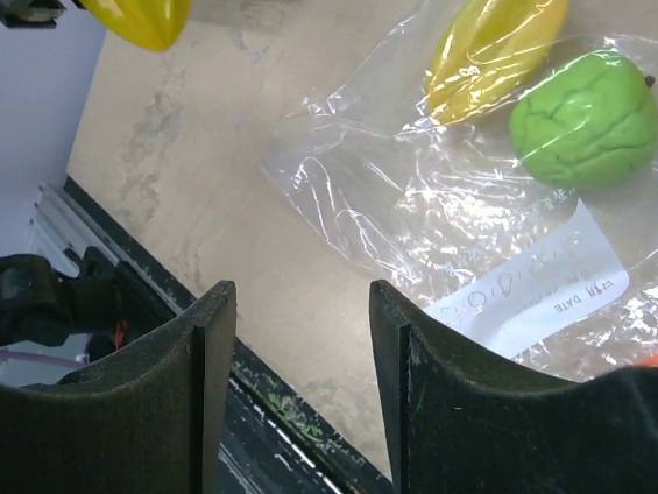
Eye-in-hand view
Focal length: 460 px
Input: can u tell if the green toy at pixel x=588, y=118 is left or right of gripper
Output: right
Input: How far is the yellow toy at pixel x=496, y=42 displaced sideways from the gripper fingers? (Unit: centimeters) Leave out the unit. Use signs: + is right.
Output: +10.8
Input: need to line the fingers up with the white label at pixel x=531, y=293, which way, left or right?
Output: right
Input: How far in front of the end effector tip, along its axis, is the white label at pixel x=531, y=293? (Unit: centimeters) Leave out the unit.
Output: 4.0
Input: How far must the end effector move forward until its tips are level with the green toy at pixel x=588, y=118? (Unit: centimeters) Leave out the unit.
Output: 9.6
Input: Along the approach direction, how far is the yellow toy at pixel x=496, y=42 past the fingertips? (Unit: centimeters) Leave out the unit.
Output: 16.3
